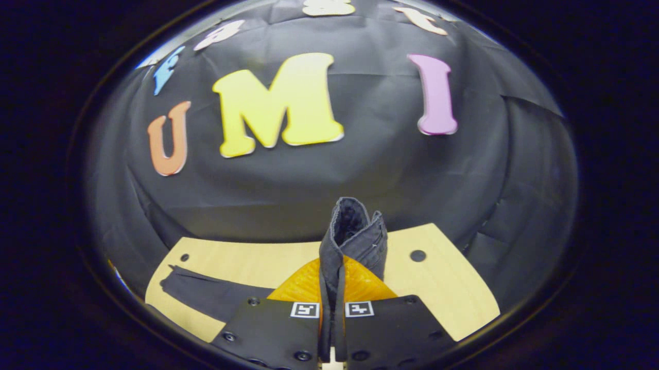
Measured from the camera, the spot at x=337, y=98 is 14 in away.
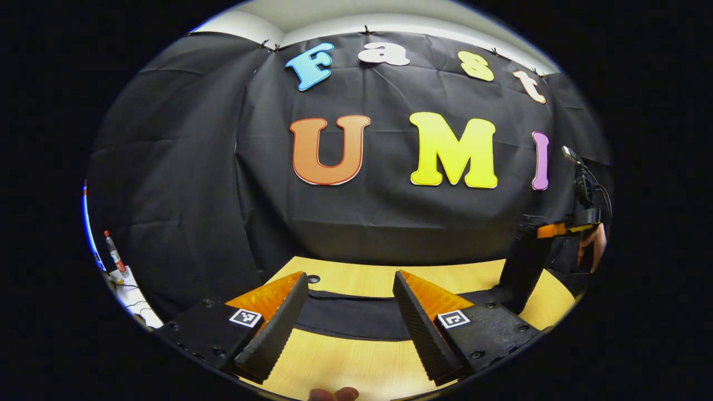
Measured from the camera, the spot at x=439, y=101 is 22 in away.
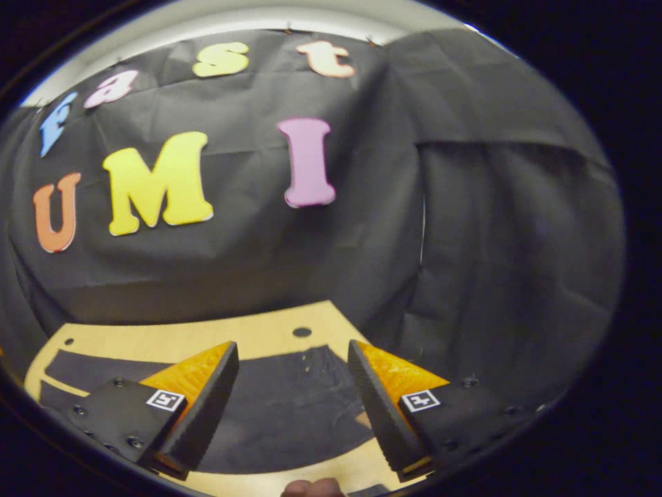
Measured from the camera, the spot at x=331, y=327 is 23 in away.
